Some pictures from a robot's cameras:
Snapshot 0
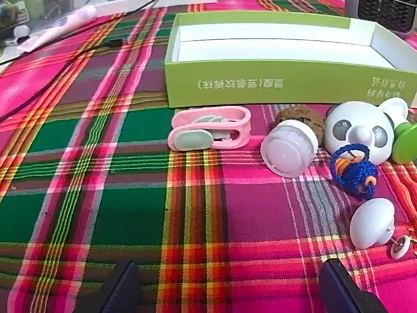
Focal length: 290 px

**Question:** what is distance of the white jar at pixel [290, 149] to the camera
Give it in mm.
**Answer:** 145 mm.

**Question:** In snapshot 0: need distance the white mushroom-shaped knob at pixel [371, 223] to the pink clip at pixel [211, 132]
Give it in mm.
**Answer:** 101 mm.

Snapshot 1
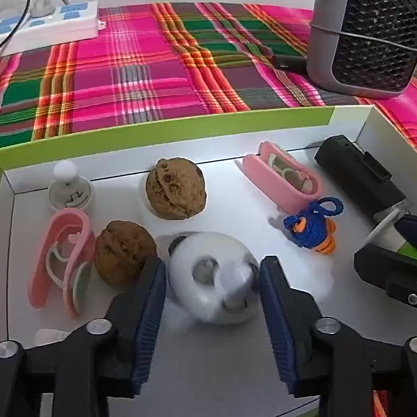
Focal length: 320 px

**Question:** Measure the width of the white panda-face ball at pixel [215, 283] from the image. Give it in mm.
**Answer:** 31 mm.

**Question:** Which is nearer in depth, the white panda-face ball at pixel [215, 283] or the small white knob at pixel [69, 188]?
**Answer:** The white panda-face ball.

